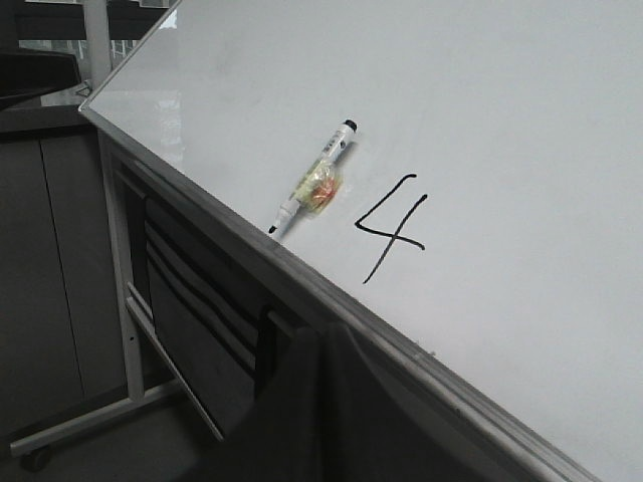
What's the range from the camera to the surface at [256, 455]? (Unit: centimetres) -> 6.6 centimetres
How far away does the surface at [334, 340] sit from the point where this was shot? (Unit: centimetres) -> 10.4 centimetres
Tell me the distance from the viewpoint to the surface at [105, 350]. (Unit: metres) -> 1.230 metres
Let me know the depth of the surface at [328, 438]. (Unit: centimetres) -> 9.3 centimetres
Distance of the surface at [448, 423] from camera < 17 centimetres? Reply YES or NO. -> NO
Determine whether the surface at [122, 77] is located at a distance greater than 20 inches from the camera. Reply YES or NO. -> YES
